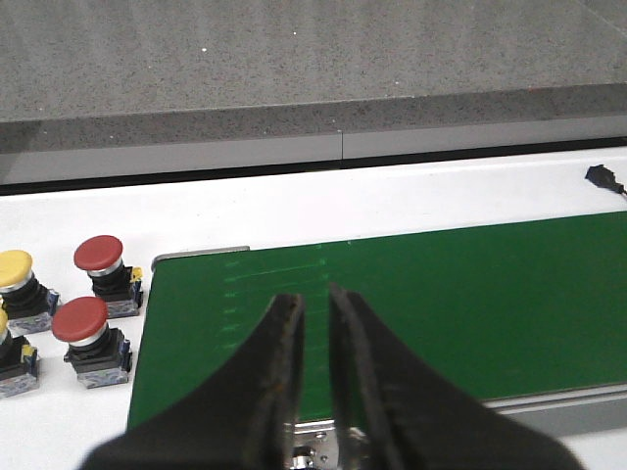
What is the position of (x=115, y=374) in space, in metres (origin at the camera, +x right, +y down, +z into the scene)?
(-0.155, 0.125, 0.376)

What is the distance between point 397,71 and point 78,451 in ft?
1.57

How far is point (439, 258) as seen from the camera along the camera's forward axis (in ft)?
1.26

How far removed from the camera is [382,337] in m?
0.09

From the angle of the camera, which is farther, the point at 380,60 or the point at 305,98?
the point at 380,60

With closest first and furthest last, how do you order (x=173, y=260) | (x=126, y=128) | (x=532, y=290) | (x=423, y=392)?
(x=423, y=392) → (x=532, y=290) → (x=173, y=260) → (x=126, y=128)

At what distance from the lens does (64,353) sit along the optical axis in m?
0.41

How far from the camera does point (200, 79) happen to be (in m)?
0.56

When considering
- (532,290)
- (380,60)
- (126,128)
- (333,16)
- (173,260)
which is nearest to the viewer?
(532,290)

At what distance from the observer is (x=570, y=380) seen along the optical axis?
11.92 inches

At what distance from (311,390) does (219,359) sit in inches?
2.58

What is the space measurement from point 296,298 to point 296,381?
0.070 feet

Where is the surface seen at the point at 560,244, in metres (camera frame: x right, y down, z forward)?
(0.199, 0.025, 0.391)

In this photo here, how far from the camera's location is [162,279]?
0.38 meters

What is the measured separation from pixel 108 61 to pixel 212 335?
0.42 m

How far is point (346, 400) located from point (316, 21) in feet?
2.18

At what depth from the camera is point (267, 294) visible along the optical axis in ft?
1.20

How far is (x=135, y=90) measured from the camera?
0.54 metres

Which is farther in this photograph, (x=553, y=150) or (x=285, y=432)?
(x=553, y=150)

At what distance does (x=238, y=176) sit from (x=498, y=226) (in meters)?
0.31

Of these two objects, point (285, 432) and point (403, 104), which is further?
point (403, 104)

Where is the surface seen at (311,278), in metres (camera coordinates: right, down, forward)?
(-0.003, 0.051, 0.374)

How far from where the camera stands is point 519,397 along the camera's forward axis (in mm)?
297
